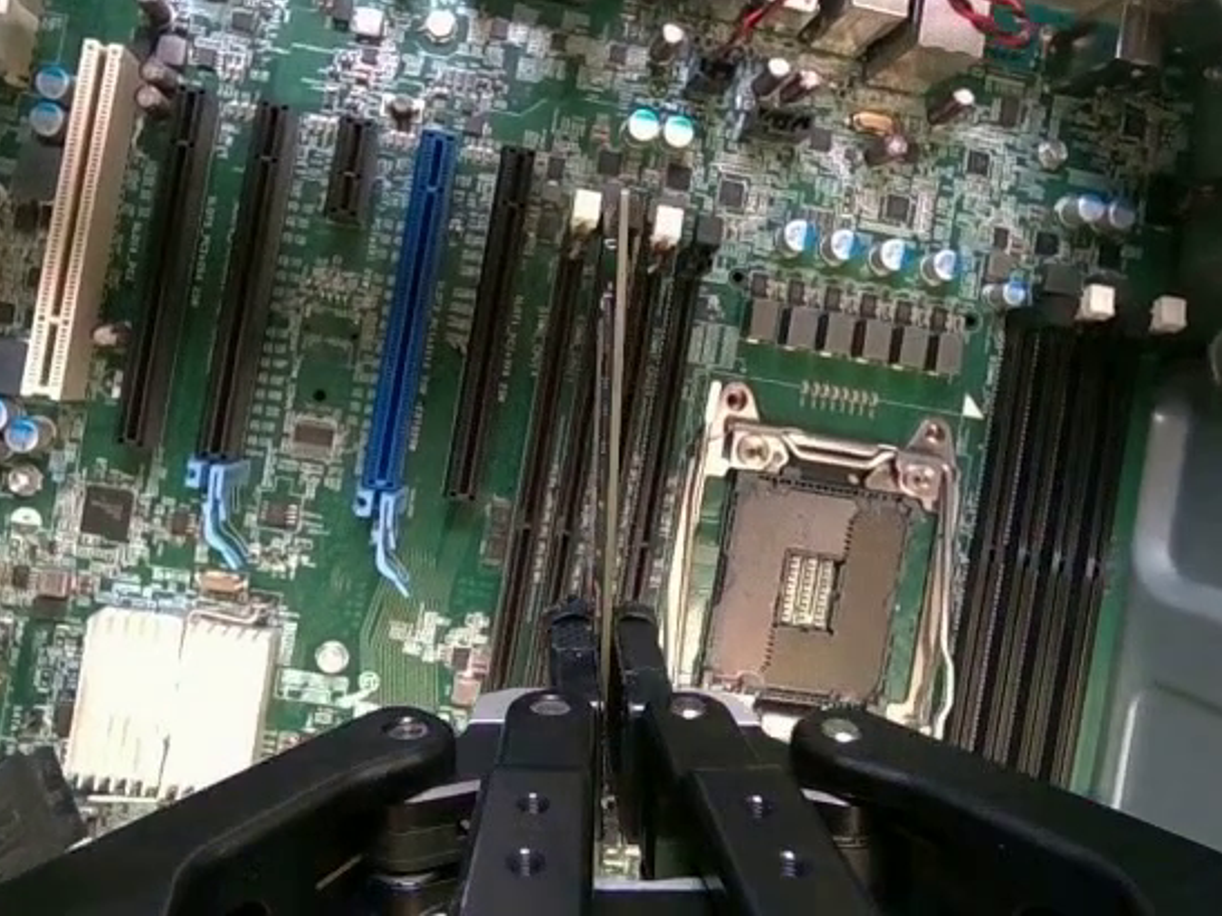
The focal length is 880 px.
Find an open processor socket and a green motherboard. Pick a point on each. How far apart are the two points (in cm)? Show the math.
Open processor socket: at (809, 584), depth ≈ 23.4 cm
Green motherboard: at (318, 450), depth ≈ 22.5 cm
Gap across the image ≈ 13.4 cm
Depth gap = 23.4 - 22.5 = 0.9 cm
Distance = sqrt(gap across the image^2 + depth gap^2) = sqrt(13.4^2 + 0.9^2) = 13.4 cm
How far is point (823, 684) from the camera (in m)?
0.233
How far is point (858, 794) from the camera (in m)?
0.097
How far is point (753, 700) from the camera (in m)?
0.232
